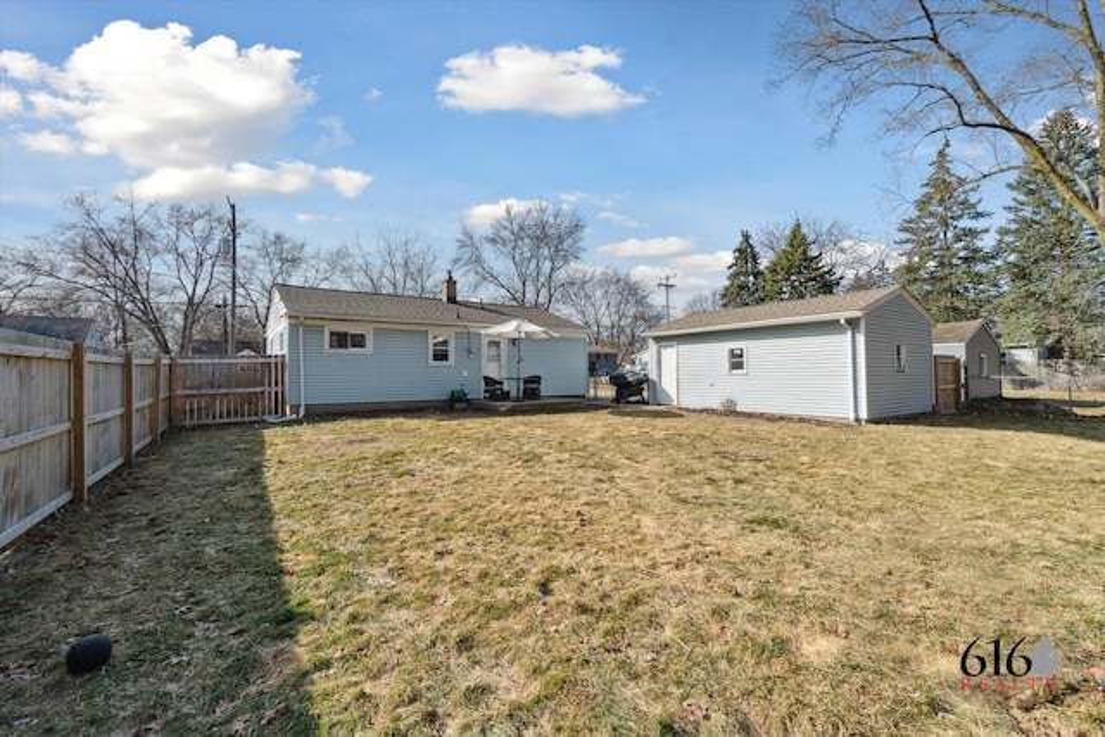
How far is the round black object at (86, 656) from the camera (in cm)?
246.3
